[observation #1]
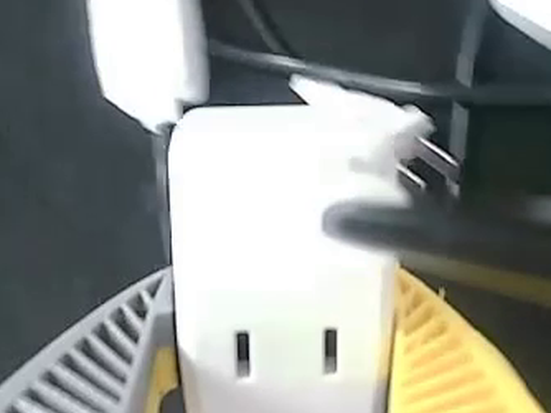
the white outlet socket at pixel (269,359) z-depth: 119 mm
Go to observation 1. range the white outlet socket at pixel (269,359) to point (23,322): 183 mm
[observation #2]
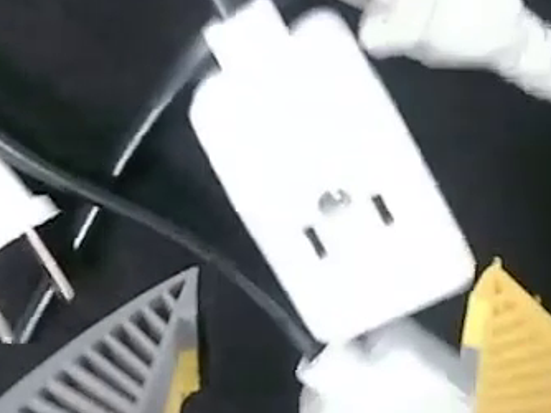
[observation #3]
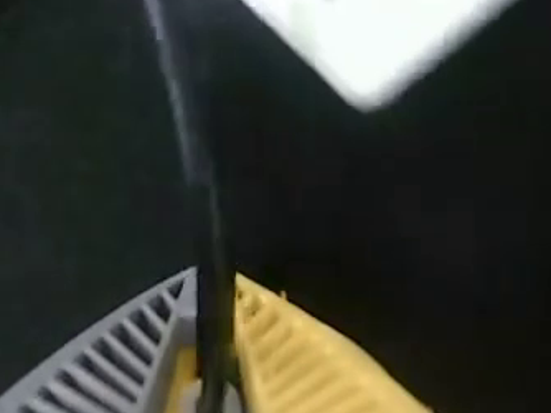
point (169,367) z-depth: 104 mm
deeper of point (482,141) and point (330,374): point (482,141)
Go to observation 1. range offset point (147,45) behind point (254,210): 133 mm
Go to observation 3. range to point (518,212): 138 mm
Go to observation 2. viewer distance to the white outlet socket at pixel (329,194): 117 mm
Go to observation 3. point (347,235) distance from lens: 141 mm
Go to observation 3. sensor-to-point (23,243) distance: 144 mm
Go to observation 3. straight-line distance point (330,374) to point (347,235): 45 mm
